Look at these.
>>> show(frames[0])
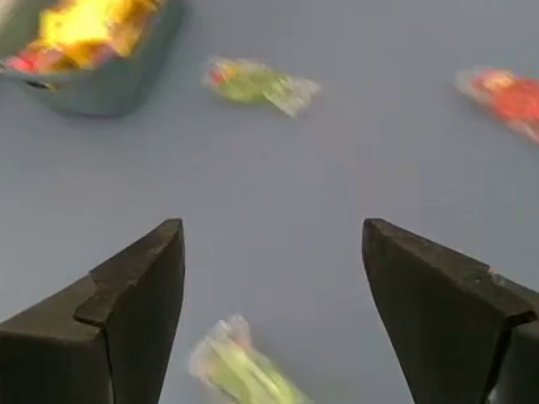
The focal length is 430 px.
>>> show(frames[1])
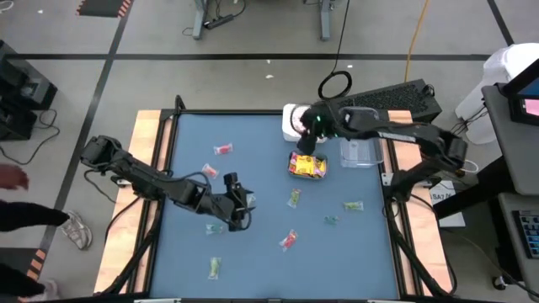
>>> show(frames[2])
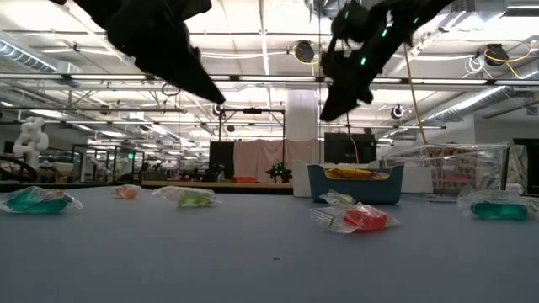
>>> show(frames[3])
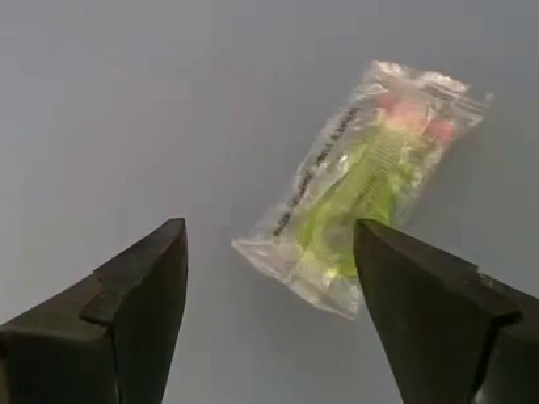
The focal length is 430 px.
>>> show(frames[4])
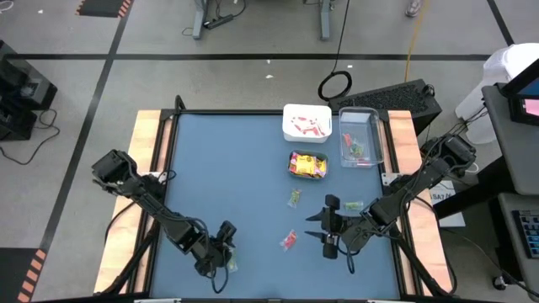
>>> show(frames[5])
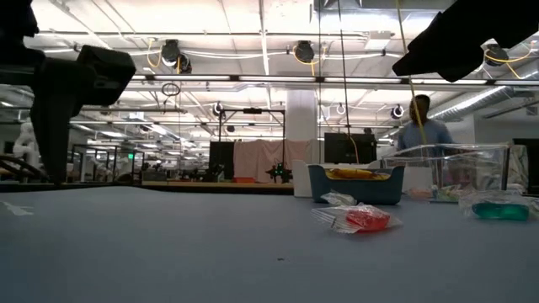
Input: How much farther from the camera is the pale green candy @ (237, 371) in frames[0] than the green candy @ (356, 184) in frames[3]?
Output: 7.0 cm
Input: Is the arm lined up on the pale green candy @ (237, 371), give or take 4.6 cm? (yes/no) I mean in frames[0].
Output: no
